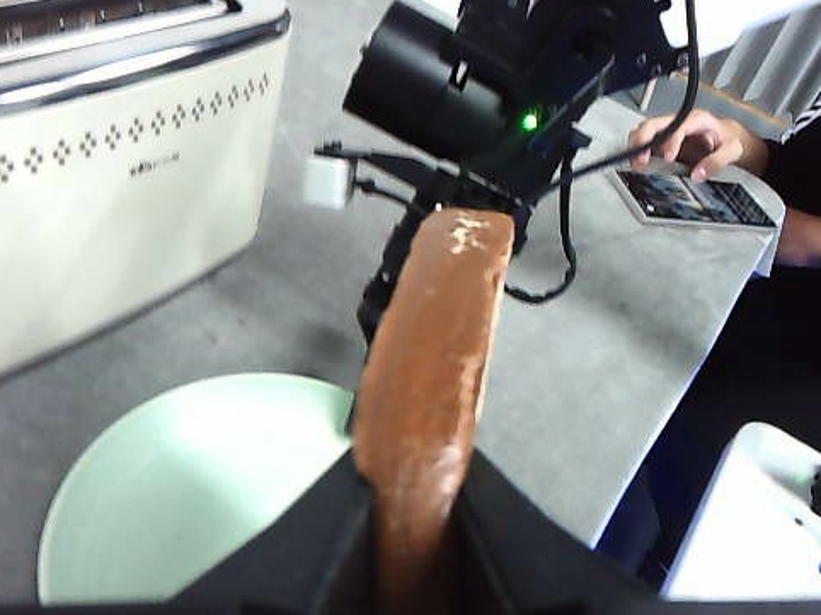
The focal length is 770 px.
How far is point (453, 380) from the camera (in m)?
0.105
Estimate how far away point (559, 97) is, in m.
0.368
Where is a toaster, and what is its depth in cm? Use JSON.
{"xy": [67, 137], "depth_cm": 34.5}
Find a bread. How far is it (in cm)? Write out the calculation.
Pixel: (419, 396)
Opposite edges: (355, 446), (468, 461)
Apparent span = √((468 - 355)² + (461 - 446)²) = 114 px
Real span ≈ 1.6 cm
Depth = focal length · real span / apparent span = 770 · 1.6 / 114 = 10.8 cm
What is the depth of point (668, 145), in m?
0.780
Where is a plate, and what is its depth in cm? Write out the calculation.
Pixel: (191, 474)
Opposite edges: (37, 589), (316, 380)
Apparent span = √((316 - 37)² + (589 - 380)²) = 349 px
Real span ≈ 17.2 cm
Depth = focal length · real span / apparent span = 770 · 17.2 / 349 = 37.9 cm
